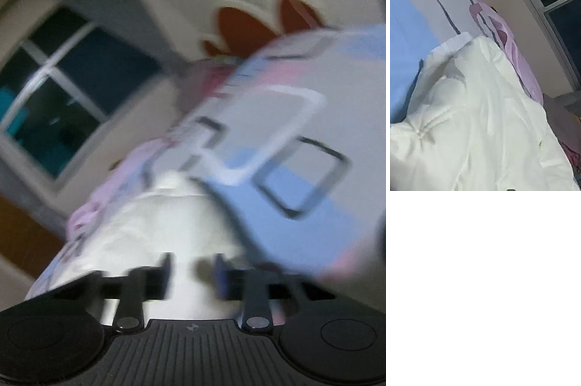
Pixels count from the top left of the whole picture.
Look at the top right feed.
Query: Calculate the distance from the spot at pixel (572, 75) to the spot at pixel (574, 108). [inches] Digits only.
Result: 10.9
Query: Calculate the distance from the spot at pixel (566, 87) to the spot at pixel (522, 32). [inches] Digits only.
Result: 23.6
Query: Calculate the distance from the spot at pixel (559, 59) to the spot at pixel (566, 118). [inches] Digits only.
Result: 19.3
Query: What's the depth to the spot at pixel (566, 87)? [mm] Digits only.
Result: 2189
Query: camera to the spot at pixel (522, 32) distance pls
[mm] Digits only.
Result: 1999
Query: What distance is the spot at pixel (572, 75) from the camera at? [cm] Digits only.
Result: 214.2
